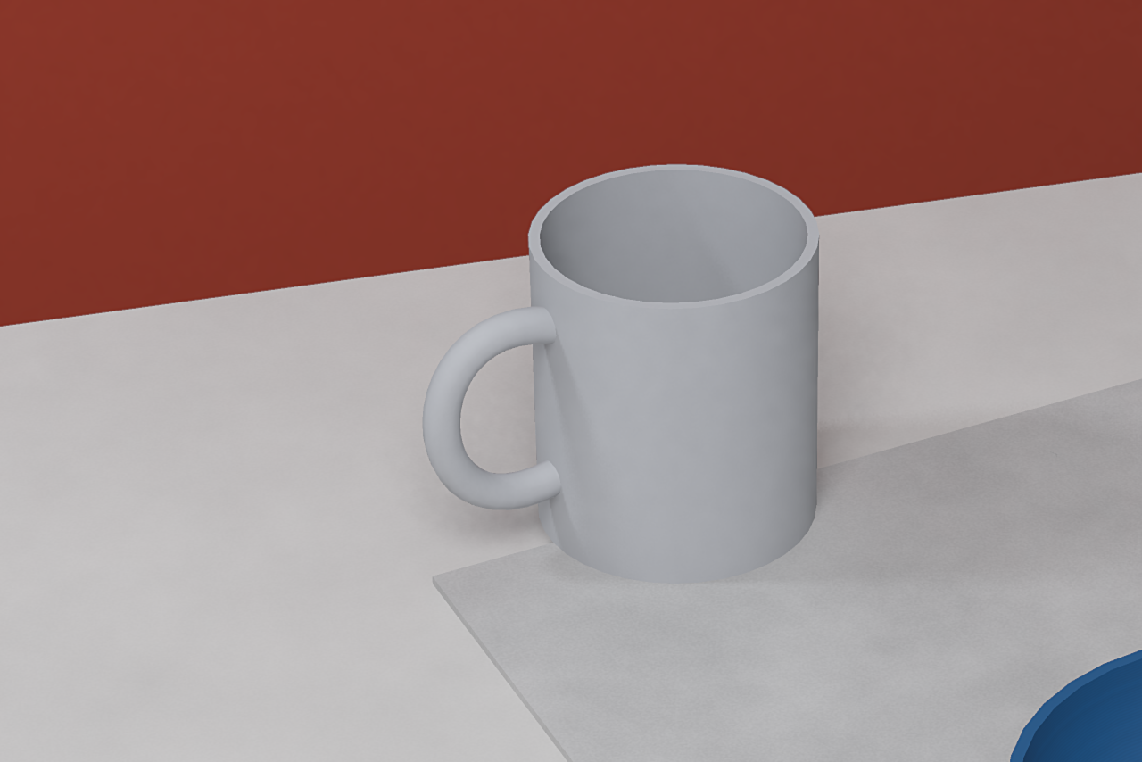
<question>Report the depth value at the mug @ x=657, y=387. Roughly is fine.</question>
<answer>About 101 centimeters.</answer>
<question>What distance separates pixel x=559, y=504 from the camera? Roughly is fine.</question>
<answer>About 105 centimeters.</answer>
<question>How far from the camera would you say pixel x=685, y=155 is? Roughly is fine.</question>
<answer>About 145 centimeters.</answer>
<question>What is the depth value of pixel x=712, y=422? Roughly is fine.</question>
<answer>About 102 centimeters.</answer>
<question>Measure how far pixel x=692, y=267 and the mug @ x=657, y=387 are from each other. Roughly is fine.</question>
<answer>About 7 centimeters.</answer>
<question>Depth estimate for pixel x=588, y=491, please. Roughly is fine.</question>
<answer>About 104 centimeters.</answer>
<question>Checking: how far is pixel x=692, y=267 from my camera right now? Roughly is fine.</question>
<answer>About 108 centimeters.</answer>
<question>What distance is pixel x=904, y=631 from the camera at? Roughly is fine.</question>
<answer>About 102 centimeters.</answer>
